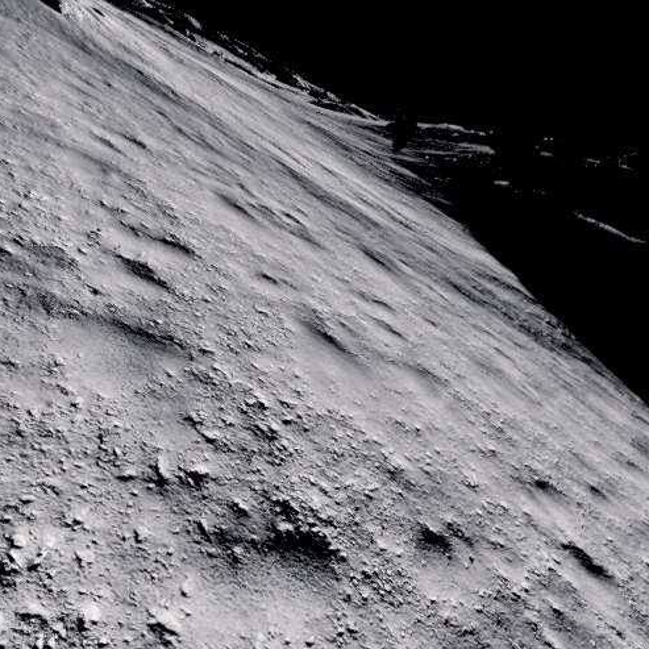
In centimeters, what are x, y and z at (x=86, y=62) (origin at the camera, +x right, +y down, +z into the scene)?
(-658, -727, 1162)

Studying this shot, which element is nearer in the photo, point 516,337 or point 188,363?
point 188,363

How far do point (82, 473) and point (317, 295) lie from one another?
15.3 ft

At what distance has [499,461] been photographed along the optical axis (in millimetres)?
5511

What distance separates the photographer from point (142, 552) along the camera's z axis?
2418 millimetres

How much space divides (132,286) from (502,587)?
448cm

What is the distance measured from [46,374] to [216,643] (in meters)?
2.06

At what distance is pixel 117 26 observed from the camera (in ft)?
65.0

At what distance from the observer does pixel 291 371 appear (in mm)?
4648

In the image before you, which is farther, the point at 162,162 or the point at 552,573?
the point at 162,162

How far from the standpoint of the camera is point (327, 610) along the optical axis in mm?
2703

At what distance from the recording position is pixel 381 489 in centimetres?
388

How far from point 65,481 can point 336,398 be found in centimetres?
274

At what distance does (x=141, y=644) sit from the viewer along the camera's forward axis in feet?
6.86

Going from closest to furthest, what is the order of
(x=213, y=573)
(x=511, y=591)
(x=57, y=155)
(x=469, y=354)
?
(x=213, y=573), (x=511, y=591), (x=57, y=155), (x=469, y=354)

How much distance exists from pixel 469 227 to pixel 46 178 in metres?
25.0

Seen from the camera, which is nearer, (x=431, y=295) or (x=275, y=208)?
(x=275, y=208)

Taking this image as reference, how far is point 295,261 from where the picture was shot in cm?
763

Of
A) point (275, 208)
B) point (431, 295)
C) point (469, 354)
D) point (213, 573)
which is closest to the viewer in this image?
point (213, 573)

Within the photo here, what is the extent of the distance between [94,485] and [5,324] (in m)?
1.50

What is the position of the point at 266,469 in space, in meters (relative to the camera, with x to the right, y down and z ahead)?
(-0.45, 1.13, 3.36)

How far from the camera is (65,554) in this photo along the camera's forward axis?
222 centimetres

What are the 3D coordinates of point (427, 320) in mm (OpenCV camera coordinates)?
(2205, -102, 8971)
